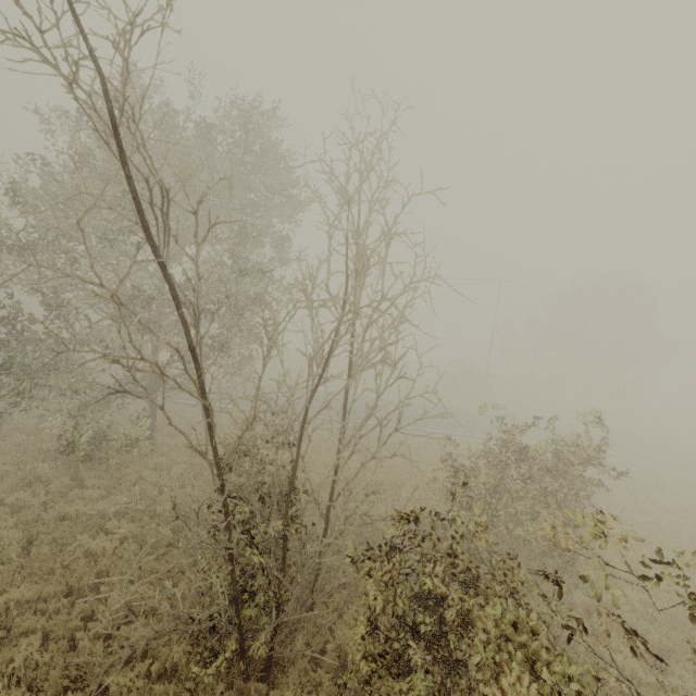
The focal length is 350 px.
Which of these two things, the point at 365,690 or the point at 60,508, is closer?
the point at 365,690

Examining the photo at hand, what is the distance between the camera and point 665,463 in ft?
74.2

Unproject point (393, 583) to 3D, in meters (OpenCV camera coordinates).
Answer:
(0.60, 3.12, 4.61)

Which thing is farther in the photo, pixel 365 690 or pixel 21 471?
pixel 21 471

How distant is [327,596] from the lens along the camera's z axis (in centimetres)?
873

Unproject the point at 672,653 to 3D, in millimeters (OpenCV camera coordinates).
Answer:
(7528, 7074, 8070)

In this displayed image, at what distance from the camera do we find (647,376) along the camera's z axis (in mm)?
33500

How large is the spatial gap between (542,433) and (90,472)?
26157 millimetres

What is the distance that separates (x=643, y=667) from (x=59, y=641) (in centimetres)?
1223

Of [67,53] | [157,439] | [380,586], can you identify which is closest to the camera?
[67,53]

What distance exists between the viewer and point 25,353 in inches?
410

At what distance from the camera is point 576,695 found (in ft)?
9.92

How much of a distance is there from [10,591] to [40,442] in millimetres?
8720

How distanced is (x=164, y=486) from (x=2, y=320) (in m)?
6.62

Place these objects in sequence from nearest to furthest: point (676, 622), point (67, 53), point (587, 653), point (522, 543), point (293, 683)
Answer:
1. point (67, 53)
2. point (293, 683)
3. point (587, 653)
4. point (676, 622)
5. point (522, 543)

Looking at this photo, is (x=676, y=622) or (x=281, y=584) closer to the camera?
(x=281, y=584)

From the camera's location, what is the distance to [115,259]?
1109 cm

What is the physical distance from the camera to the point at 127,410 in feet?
60.4

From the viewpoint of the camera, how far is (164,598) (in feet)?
25.0

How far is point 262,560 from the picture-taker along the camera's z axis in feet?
17.6
